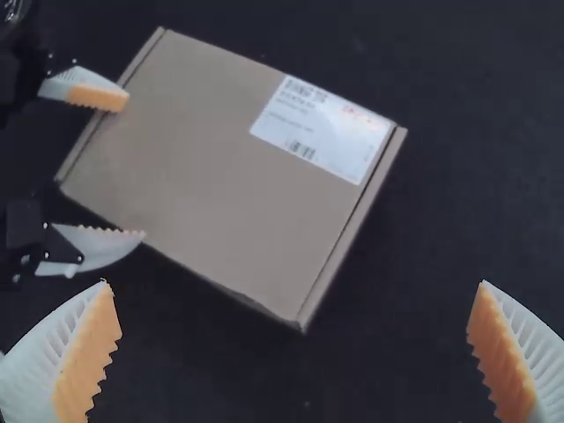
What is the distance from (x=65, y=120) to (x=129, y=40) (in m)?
0.097

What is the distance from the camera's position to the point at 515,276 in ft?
1.096

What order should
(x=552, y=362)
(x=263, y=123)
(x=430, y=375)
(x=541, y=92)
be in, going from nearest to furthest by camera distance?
1. (x=552, y=362)
2. (x=263, y=123)
3. (x=430, y=375)
4. (x=541, y=92)

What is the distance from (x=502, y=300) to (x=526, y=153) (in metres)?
0.294

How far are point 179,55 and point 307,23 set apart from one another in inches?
6.27

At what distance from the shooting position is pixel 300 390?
0.317 meters

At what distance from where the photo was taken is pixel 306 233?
0.255 metres

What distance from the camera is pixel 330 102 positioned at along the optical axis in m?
0.274

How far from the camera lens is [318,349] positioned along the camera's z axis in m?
0.325

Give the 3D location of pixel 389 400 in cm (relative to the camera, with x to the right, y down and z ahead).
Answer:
(7.0, 12.4, 31.2)

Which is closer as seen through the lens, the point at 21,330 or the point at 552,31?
the point at 21,330

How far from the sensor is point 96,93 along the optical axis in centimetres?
27.0

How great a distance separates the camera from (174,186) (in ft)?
0.886

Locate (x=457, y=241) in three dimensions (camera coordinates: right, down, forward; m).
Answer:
(0.126, 0.014, 0.343)

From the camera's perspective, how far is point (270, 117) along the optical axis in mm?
276

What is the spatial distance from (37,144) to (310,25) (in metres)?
0.271

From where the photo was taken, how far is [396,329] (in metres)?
0.326

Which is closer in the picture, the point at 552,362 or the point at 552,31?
the point at 552,362

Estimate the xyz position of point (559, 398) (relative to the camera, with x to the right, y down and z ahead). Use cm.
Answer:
(6.0, 3.9, 8.4)

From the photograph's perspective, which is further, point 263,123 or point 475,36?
point 475,36

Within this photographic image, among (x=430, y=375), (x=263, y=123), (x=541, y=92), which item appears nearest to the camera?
(x=263, y=123)

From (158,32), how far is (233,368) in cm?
23.9

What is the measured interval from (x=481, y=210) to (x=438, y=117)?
8.4cm
